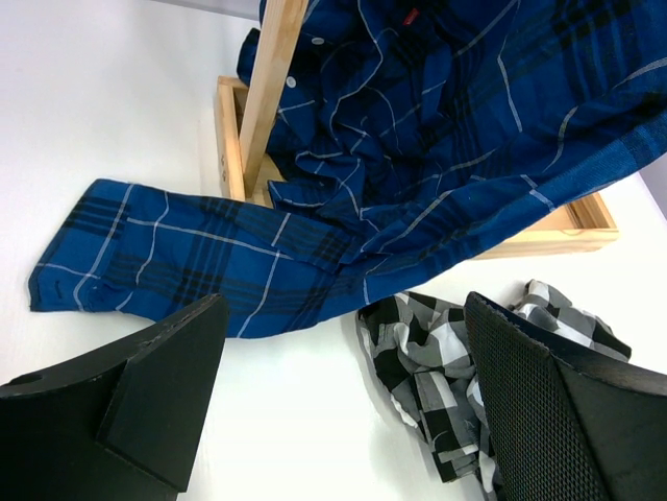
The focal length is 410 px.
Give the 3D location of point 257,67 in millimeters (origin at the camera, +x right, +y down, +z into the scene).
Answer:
(-70, -158, 348)

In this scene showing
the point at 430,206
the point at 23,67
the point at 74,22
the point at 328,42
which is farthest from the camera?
the point at 74,22

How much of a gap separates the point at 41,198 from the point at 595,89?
1.579 ft

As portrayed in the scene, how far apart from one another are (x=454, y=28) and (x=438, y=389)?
1.117 ft

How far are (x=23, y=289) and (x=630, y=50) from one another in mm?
489

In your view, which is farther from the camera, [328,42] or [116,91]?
[116,91]

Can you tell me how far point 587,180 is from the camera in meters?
0.22

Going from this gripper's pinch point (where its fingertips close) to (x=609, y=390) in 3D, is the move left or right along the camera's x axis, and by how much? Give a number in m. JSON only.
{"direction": "right", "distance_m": 0.044}

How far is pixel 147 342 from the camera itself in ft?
0.32

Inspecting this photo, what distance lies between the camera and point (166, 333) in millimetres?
104

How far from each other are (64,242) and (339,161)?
0.961 feet

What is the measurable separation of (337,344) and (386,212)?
0.16 metres

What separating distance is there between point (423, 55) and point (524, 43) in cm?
12.0

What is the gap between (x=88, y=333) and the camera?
1.189 feet

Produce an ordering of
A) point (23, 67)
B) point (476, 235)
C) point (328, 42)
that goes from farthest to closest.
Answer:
point (23, 67) > point (328, 42) > point (476, 235)

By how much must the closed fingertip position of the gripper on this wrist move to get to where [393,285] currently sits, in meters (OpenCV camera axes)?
(0.036, 0.004, 0.128)

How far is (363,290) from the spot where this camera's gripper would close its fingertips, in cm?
13.9

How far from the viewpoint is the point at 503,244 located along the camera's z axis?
52.8 centimetres

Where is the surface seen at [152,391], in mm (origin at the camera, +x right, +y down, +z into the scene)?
(-43, 33, 94)

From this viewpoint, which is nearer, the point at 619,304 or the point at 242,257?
the point at 242,257

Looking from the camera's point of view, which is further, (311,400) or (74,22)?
(74,22)

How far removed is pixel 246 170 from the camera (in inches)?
16.86

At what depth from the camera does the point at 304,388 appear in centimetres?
40.3

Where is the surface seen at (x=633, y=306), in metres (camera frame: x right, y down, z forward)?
(0.453, 0.085, 0.620)

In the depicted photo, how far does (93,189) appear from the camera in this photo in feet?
1.35

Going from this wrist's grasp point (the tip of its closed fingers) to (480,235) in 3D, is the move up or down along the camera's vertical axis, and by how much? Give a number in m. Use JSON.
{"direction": "up", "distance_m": 0.029}

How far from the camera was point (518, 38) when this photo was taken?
11.29 inches
